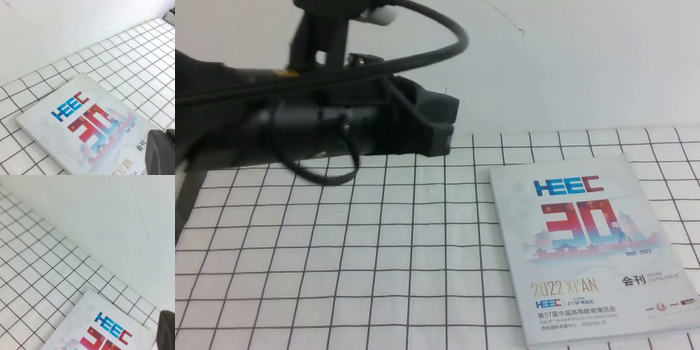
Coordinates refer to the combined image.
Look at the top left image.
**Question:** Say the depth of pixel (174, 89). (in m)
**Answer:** Approximately 0.680 metres.

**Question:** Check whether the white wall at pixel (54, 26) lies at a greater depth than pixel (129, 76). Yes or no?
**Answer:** no

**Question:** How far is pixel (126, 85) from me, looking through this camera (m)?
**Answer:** Around 0.639 metres.

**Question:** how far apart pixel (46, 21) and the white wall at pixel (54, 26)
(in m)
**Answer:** I get 0.032 metres.

